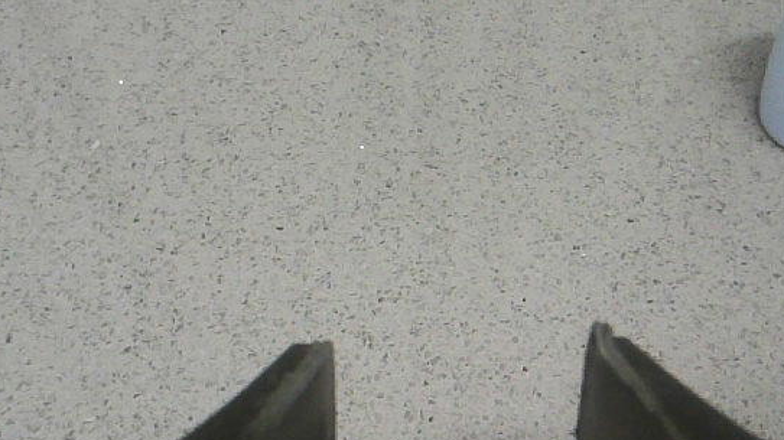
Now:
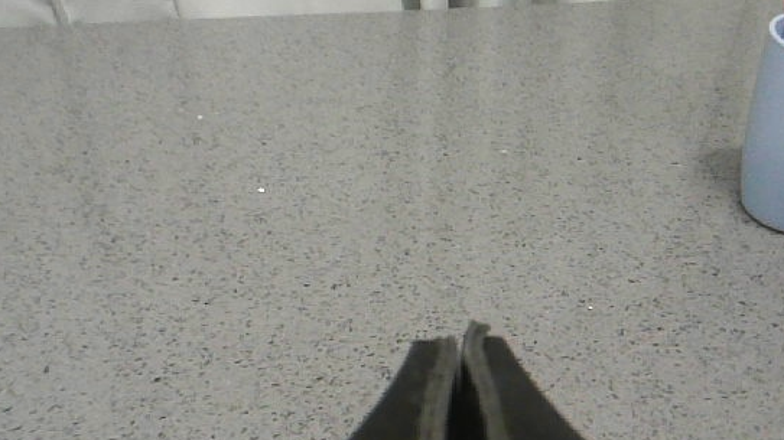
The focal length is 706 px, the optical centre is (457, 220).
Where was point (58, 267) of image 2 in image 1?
[8, 206]
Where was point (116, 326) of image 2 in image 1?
[78, 283]
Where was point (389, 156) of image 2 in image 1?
[367, 49]
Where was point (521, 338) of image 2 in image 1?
[510, 295]
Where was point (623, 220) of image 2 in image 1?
[626, 138]
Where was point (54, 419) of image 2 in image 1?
[25, 398]
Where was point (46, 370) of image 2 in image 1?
[11, 338]
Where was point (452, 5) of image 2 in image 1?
out of view
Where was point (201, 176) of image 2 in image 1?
[155, 79]
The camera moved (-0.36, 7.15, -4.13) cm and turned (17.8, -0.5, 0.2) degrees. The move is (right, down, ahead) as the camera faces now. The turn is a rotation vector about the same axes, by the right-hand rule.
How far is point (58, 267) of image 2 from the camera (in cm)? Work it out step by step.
In image 1: (8, 206)
Lens distortion: small
With the camera's turn undone = (8, 206) rotated by (-17.8, 0.5, -0.2) degrees = (-2, 432)
Parallax in y = 432 − 267 = 165 px
Pixels from centre = 432 − 220 = 212 px
Depth = (focal length × move down − pixels from centre × move ahead) ÷ parallax = (706 × 7.15 − 212 × (-4.13)) ÷ 165 = (5047.9 − (-875.56)) ÷ 165 = 5923.46 ÷ 165 = 35.9 cm
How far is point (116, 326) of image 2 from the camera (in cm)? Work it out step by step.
In image 1: (78, 283)
Lens distortion: small
With the camera's turn undone = (78, 283) rotated by (-17.8, 0.5, -0.2) degrees = (56, 519)
Parallax in y = 519 − 326 = 193 px
Pixels from centre = 519 − 220 = 299 px
Depth = (focal length × move down − pixels from centre × move ahead) ÷ parallax = (706 × 7.15 − 299 × (-4.13)) ÷ 193 = (5047.9 − (-1234.87)) ÷ 193 = 6282.77 ÷ 193 = 32.6 cm
